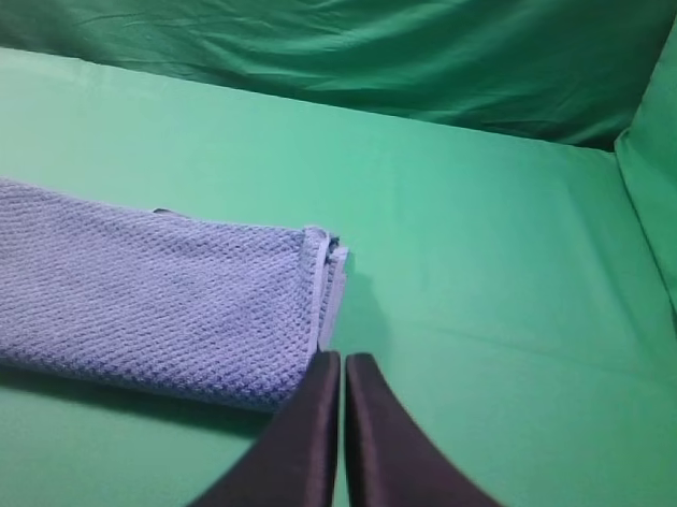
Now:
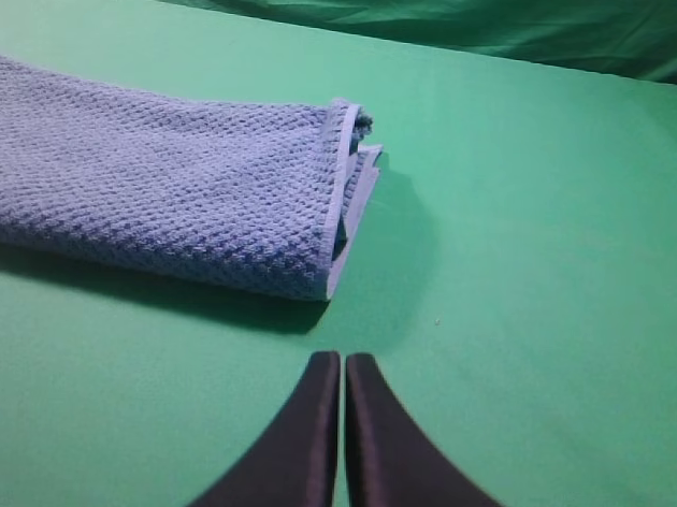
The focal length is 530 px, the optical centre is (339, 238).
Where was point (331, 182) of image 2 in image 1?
[309, 321]
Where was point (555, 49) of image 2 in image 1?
[497, 114]
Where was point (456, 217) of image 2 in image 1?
[405, 319]
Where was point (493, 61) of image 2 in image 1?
[444, 132]
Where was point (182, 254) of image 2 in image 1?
[205, 390]
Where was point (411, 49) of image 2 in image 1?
[373, 122]
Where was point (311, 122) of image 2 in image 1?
[291, 247]
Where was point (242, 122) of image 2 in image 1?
[237, 248]
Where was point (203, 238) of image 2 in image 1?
[220, 378]
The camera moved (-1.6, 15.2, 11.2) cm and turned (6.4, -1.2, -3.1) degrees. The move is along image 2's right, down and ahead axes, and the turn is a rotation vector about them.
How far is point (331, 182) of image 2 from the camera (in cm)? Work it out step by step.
Match in image 1: (309, 321)
Lens distortion: small
Corrected for the turn = (309, 321) rotated by (-6.4, 1.2, 3.1) degrees = (313, 381)
Parallax in y = 381 - 182 = 199 px
Pixels from centre = 381 - 238 = 143 px
Depth = (focal length × move down - pixels from centre × move ahead) / parallax = (530 × 15.2 - 143 × 11.2) / 199 = (8056 - 1601.6) / 199 = 6454.4 / 199 = 32.4 cm
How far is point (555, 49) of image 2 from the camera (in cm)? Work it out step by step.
Match in image 1: (497, 114)
Lens distortion: small
Corrected for the turn = (497, 114) rotated by (-6.4, 1.2, 3.1) degrees = (511, 183)
Parallax in y = 183 - 49 = 134 px
Pixels from centre = 183 - 238 = -55 px
Depth = (focal length × move down - pixels from centre × move ahead) / parallax = (530 × 15.2 - (-55) × 11.2) / 134 = (8056 - (-616)) / 134 = 8672 / 134 = 64.7 cm
